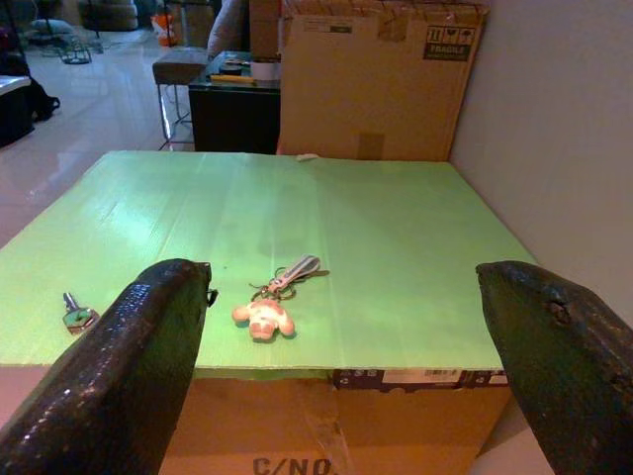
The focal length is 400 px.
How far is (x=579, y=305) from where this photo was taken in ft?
0.233

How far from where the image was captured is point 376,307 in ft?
1.309

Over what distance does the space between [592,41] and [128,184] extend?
2.004 feet

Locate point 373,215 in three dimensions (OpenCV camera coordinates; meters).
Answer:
(0.078, -0.029, 0.560)

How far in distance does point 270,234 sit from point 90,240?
21.1 centimetres

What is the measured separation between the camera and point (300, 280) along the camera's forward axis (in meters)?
0.419

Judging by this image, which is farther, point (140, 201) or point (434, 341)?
point (140, 201)

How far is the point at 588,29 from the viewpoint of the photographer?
0.418 metres

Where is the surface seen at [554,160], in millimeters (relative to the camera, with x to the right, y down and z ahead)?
(276, -88, 464)

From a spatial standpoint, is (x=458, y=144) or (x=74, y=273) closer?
(x=74, y=273)

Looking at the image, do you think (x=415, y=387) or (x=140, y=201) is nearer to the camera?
(x=415, y=387)

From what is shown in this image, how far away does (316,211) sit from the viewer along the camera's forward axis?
557 millimetres

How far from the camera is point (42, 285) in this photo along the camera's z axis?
394mm

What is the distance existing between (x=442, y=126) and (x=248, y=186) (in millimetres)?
367

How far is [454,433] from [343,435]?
0.460 feet

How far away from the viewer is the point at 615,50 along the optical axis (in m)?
0.384

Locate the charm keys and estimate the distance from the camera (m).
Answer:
(271, 303), 0.358 m

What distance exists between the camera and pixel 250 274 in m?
0.427
